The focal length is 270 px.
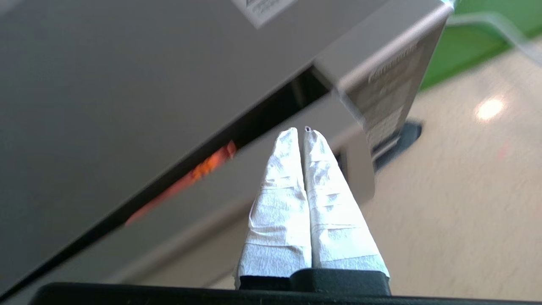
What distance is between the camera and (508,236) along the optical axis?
0.367 metres

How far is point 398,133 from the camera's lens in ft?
1.280

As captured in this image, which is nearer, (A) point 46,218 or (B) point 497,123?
(A) point 46,218

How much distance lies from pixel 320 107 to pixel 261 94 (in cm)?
4.4

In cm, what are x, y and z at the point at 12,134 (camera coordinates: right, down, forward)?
(-25.8, -2.0, 26.7)

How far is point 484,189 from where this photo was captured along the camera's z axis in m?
0.391

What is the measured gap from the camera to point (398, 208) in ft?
1.351

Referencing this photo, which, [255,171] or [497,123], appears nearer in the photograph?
[255,171]

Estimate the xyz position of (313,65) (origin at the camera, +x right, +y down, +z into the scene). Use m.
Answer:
(0.029, -0.062, 0.190)

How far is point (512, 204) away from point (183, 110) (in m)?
0.449

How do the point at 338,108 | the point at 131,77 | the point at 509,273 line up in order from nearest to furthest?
the point at 338,108 → the point at 131,77 → the point at 509,273

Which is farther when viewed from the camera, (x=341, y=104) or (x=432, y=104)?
(x=432, y=104)

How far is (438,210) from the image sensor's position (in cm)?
39.7

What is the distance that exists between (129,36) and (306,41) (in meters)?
0.176

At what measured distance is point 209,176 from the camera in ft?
0.624

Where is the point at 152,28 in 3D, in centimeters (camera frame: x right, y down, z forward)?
(-11.2, -11.8, 25.3)

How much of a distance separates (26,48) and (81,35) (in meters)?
0.075

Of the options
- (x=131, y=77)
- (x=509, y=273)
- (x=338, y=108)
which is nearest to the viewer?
(x=338, y=108)

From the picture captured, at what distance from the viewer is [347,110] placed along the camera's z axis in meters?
0.174

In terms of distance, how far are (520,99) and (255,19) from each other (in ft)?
1.452

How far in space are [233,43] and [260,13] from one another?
3.2cm

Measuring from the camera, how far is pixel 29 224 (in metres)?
0.221

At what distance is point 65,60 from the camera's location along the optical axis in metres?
0.275
